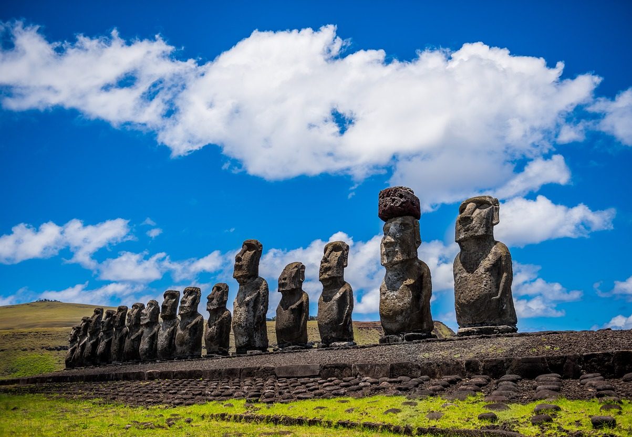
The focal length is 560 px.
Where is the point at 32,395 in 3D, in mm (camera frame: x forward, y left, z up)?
(17000, 8558, -5343)

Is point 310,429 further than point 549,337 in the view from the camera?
No

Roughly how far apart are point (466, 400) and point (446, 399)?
0.29 m

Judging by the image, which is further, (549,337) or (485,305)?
(485,305)

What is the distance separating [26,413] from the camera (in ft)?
36.8

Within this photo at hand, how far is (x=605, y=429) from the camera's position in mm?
5926

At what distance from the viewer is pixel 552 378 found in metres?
8.06

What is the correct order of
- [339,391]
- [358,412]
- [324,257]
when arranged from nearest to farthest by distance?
1. [358,412]
2. [339,391]
3. [324,257]

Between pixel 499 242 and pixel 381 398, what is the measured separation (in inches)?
249

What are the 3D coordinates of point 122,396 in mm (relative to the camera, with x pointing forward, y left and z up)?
(14203, 4882, -4504)

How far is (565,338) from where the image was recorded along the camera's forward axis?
9609 millimetres

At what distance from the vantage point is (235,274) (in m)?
20.8

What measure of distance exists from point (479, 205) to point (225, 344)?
11340 mm

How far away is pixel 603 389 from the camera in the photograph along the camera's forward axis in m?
7.24

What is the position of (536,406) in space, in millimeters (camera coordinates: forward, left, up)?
(6898, -2706, -2303)

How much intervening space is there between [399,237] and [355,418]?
7.64m

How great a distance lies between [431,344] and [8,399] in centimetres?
1038

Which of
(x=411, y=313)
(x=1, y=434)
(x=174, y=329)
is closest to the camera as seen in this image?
(x=1, y=434)

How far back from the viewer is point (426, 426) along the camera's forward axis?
22.8 ft

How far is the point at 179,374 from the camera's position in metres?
15.9

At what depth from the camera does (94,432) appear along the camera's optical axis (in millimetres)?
9141

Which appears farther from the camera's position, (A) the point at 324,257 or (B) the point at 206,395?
(A) the point at 324,257

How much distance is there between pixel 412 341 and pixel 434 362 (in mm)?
3620
